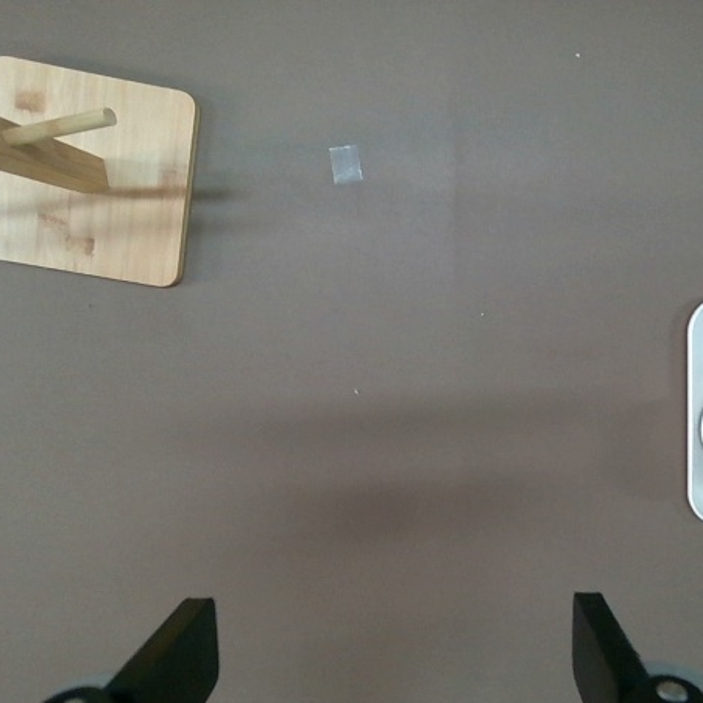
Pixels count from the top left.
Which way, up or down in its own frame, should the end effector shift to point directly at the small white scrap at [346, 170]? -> You'd move up.
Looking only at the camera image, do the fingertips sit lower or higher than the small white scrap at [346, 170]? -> In the camera image, the fingertips appear lower than the small white scrap at [346, 170].
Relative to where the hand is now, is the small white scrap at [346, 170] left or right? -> Left.
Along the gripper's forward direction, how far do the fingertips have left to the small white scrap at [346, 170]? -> Still 36.3 cm.
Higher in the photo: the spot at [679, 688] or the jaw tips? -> In the photo, the jaw tips appear higher than the spot at [679, 688].
